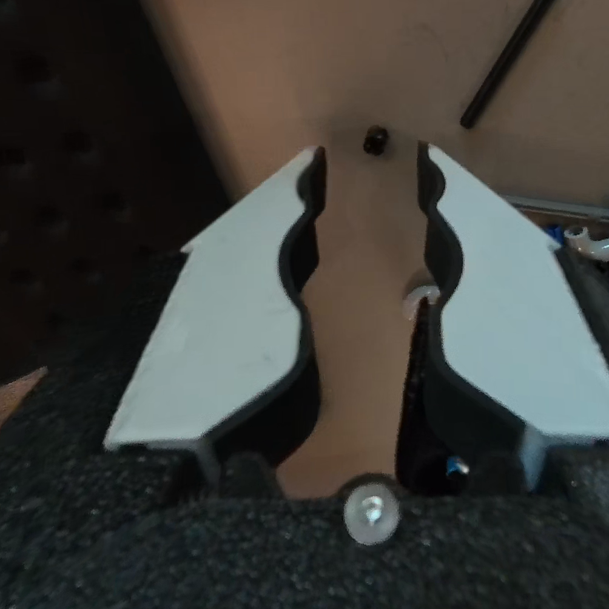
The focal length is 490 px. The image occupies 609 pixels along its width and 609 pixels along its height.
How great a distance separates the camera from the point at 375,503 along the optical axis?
0.191ft

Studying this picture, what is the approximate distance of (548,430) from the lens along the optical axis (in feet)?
0.209

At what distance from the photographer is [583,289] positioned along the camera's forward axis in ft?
0.261

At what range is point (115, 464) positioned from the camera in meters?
0.070

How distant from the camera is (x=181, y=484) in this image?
0.068 metres

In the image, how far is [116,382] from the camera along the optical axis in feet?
0.257

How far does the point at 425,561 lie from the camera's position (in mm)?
53

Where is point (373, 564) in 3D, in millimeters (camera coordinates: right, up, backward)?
(8, -24, -54)

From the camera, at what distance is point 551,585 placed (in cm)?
5.0

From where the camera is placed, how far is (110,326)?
86 millimetres
